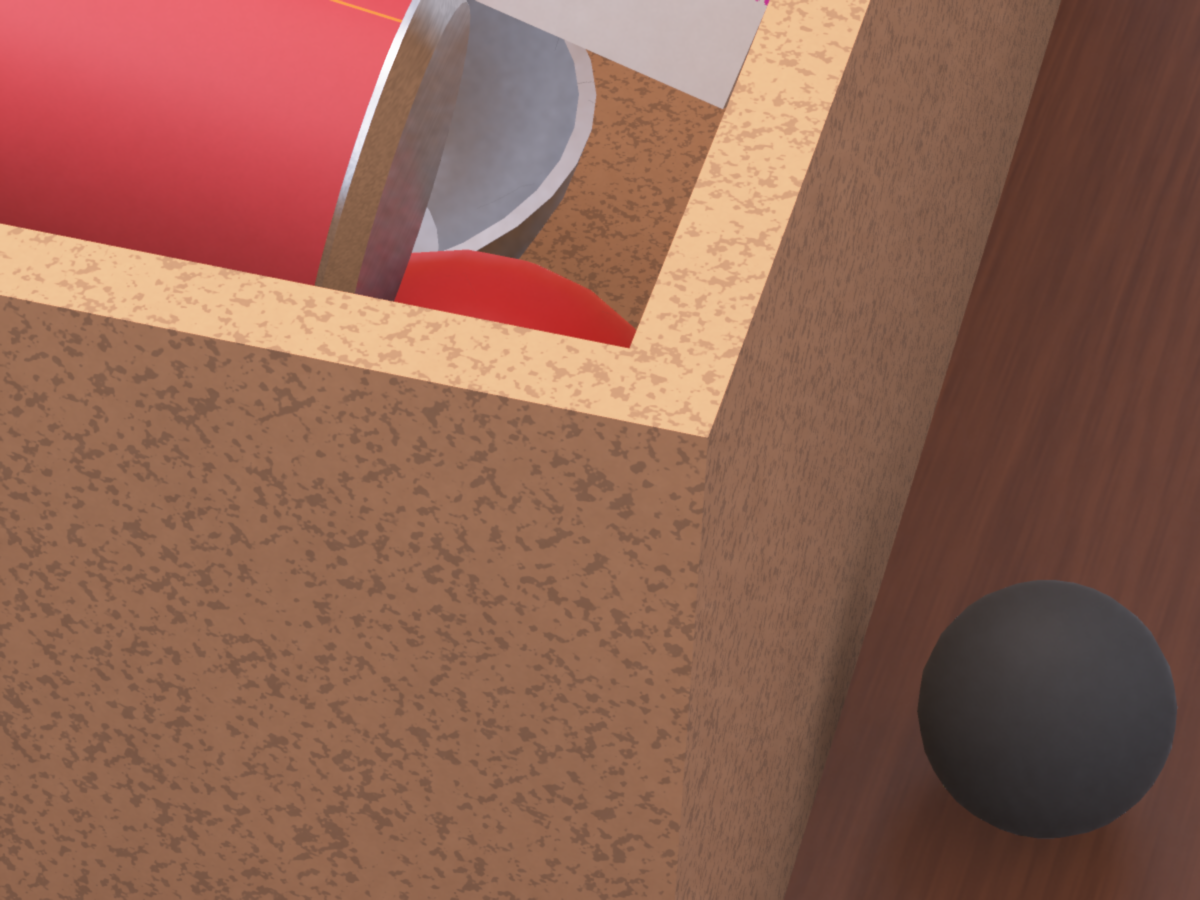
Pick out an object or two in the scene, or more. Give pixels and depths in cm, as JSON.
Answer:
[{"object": "ball", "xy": [1047, 709], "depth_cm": 60.3}]

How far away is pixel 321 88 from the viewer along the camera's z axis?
21.29 inches

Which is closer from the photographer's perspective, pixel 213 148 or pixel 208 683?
pixel 208 683

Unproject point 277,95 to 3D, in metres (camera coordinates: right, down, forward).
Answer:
(-0.043, -0.048, 0.541)

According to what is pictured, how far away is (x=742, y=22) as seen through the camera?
23.45 inches

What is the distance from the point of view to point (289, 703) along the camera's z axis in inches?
19.16

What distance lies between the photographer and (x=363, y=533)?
0.47 metres

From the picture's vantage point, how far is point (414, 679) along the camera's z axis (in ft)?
1.57

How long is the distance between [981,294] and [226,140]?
22.4 cm

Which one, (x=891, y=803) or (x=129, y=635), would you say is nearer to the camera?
(x=129, y=635)

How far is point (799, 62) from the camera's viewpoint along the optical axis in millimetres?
493

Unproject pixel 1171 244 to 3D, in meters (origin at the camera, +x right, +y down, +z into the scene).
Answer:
(0.105, -0.038, 0.742)

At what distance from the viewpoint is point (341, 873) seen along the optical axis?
505 mm

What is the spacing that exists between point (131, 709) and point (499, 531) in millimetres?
63

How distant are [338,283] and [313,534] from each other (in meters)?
0.09

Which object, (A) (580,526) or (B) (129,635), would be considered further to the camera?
(B) (129,635)

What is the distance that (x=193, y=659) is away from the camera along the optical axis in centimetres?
48.6

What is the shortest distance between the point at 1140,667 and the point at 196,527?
190 millimetres
